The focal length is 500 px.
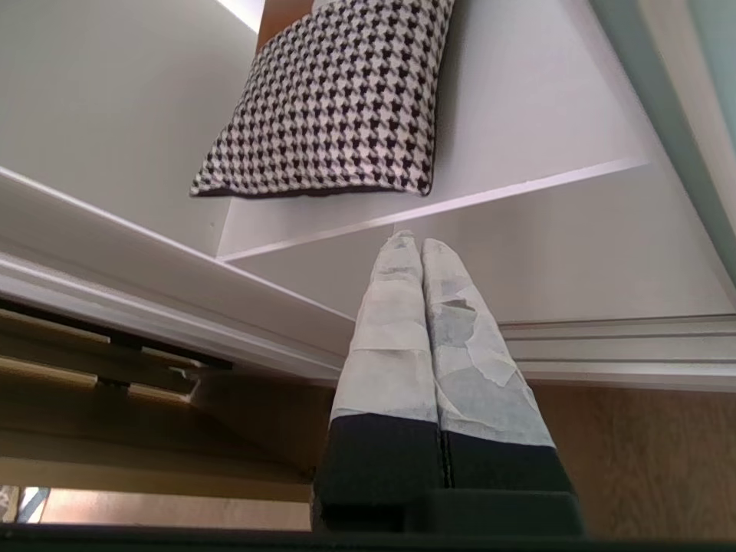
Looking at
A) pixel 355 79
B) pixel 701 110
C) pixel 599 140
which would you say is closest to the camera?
pixel 701 110

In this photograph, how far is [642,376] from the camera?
77.4 cm

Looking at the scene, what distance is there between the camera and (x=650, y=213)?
2.705 ft

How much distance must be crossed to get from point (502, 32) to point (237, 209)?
1.641 feet

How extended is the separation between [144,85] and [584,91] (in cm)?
65.2

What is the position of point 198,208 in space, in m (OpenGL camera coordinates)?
(-0.285, 0.114, -0.842)

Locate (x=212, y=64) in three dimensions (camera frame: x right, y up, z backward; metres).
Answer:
(-0.272, 0.371, -0.876)

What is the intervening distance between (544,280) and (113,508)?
189.4 centimetres

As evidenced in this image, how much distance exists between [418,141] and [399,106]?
1.70 inches

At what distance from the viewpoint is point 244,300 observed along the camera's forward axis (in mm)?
921

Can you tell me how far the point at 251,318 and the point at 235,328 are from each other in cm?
3.6

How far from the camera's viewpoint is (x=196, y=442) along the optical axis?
1.25 metres

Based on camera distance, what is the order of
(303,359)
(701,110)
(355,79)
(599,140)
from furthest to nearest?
(303,359), (355,79), (599,140), (701,110)

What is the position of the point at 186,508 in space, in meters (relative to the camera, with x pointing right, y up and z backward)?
(-0.581, -0.748, -1.591)

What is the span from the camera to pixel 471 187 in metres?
0.53

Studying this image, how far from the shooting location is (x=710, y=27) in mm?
183

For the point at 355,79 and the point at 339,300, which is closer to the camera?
the point at 355,79

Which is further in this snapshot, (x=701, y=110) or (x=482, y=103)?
(x=482, y=103)

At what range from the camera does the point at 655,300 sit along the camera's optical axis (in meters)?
0.78

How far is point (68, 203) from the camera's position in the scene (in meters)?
0.70

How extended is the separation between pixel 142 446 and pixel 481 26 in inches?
39.94

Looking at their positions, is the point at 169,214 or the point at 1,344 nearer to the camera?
the point at 169,214

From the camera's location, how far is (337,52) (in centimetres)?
57.5
